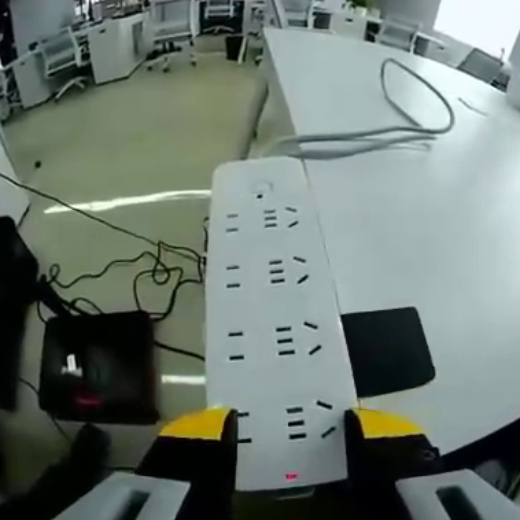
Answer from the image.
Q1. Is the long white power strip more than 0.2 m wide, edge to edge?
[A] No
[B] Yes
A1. A

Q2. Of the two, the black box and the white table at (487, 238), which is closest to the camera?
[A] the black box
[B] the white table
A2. B

